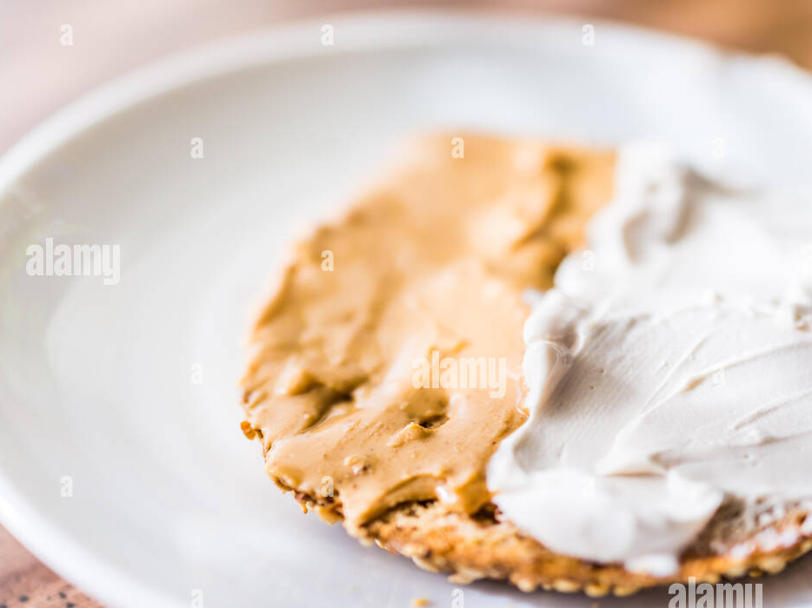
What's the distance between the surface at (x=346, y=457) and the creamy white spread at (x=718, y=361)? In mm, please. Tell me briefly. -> I'd say 52 millimeters.
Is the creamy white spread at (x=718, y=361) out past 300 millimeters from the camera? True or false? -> false
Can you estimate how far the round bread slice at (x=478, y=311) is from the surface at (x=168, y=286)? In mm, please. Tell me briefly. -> Roughly 54 millimeters.
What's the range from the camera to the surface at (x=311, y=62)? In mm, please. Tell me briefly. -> 279 millimeters or so.
